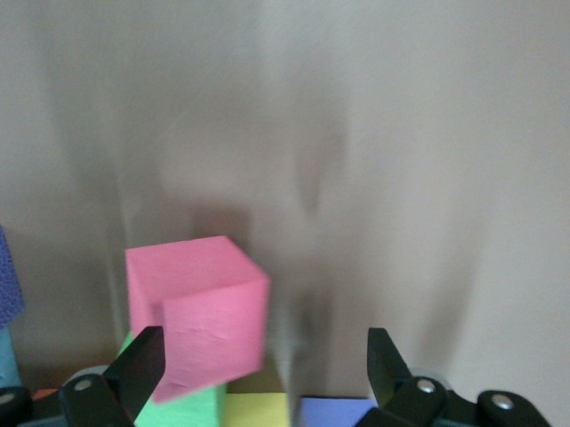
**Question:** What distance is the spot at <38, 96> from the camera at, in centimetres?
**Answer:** 18.8

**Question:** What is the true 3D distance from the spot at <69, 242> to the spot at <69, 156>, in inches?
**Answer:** 2.2

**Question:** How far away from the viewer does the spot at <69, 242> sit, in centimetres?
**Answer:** 21.7

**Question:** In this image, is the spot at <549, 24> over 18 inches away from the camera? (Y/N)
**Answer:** N

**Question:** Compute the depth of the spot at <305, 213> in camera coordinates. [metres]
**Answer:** 0.222

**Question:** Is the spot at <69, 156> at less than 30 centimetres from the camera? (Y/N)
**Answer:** Y

